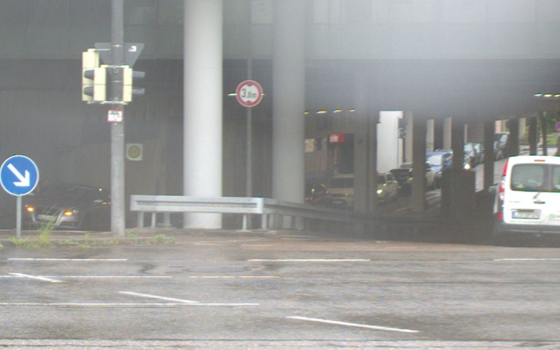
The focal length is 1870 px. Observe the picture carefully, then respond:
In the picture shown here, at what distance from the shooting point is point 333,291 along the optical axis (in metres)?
17.5

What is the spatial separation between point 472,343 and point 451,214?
5248 centimetres

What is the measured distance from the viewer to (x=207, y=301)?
16.4 metres

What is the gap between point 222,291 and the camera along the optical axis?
1740cm

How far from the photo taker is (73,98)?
56.9 metres

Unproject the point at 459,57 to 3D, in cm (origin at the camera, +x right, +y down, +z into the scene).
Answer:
(457, -298, 4800)

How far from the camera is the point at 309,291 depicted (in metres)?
17.5

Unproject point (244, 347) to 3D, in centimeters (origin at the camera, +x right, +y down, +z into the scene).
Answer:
(-25, 119, 1308)

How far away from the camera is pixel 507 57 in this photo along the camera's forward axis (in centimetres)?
4771

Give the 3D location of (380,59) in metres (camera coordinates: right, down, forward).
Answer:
(2.89, -3.31, 54.08)

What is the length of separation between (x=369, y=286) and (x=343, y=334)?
4408 mm

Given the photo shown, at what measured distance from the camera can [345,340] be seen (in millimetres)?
13394

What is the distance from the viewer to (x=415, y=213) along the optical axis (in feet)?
191

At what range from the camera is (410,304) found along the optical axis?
16256mm
